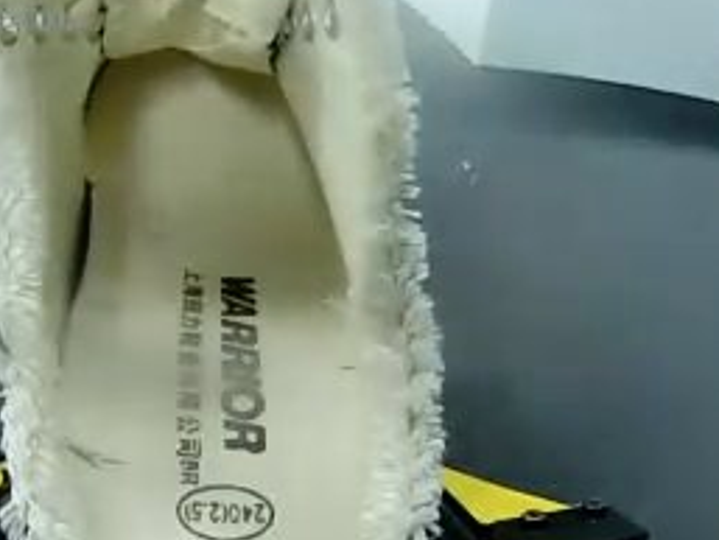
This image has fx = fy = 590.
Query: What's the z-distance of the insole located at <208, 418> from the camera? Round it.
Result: Maybe 11 centimeters.
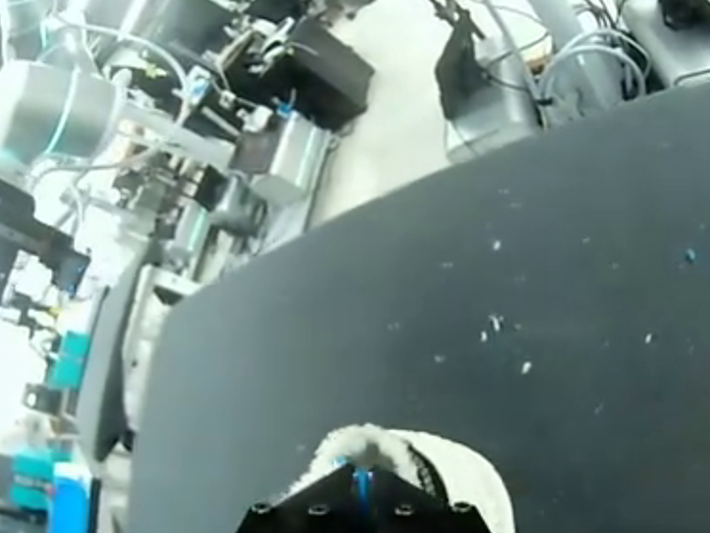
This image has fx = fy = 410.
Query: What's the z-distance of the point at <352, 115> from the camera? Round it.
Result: Maybe 208 centimeters.
